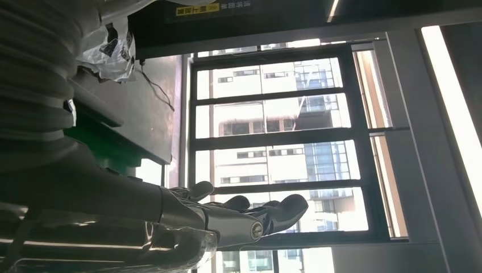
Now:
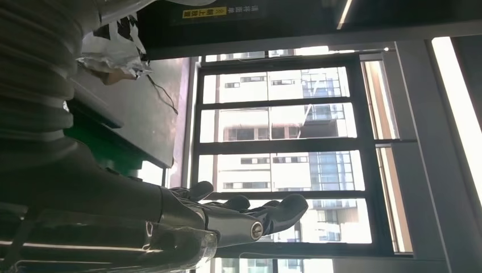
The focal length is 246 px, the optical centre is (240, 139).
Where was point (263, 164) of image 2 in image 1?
[259, 158]
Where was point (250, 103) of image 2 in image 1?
[245, 97]
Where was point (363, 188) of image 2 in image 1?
[358, 177]
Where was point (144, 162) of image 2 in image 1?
[143, 159]
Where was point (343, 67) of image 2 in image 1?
[335, 58]
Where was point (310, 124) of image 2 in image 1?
[305, 116]
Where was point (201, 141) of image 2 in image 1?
[197, 137]
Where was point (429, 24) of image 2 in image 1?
[416, 15]
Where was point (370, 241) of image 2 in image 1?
[366, 228]
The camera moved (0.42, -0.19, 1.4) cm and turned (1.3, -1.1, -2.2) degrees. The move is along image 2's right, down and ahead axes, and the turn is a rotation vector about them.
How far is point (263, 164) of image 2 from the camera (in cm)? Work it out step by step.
In image 1: (259, 158)
Lens distortion: small
With the camera's turn undone = (259, 158) rotated by (-1.3, 1.1, 2.2) degrees = (263, 164)
Shift in x = 263 - 263 = 0 px, too small to triangulate
Estimated depth ~ 293.4 cm
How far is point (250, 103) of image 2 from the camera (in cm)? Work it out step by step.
In image 1: (245, 97)
Lens distortion: small
With the camera's turn undone = (245, 97) rotated by (-1.3, 1.1, 2.2) degrees = (251, 103)
Shift in x = 251 - 250 = 1 px, too small to triangulate
Estimated depth ~ 315.2 cm
